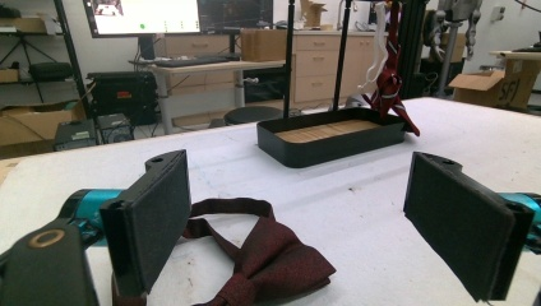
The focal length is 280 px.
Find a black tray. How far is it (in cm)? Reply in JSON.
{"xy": [297, 154], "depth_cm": 30.4}
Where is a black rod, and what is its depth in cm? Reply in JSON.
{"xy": [334, 106], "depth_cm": 43.8}
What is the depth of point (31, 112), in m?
1.964
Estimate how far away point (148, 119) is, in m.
2.533
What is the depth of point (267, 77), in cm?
283.1
